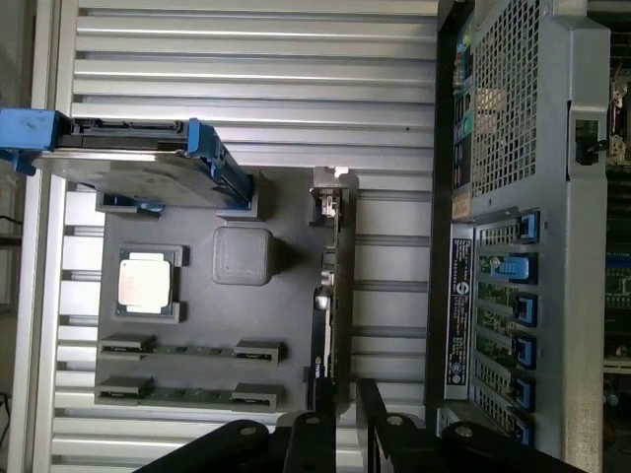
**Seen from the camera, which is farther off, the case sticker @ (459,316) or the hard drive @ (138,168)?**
Given the case sticker @ (459,316) and the hard drive @ (138,168), the farther one from the lens is the case sticker.

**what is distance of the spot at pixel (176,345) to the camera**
The range from the camera to the spot at pixel (176,345) is 33.0 cm.

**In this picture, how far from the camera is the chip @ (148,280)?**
The z-distance from the camera to the chip @ (148,280) is 31.7 cm.

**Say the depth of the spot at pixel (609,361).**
The camera sees the spot at pixel (609,361) at a depth of 30.2 cm.

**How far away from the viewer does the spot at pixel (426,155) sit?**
Measured from the camera, the spot at pixel (426,155) is 34.0 cm away.

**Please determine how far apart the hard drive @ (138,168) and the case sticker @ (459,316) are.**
Measured in 3D, the distance from the hard drive @ (138,168) to the case sticker @ (459,316) is 25.9 cm.

